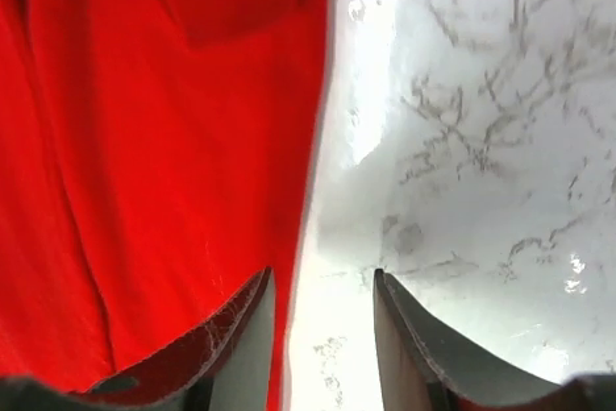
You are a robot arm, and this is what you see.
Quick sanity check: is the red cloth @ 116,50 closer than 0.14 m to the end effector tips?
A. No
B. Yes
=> B
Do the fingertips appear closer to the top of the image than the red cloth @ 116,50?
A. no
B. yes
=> A
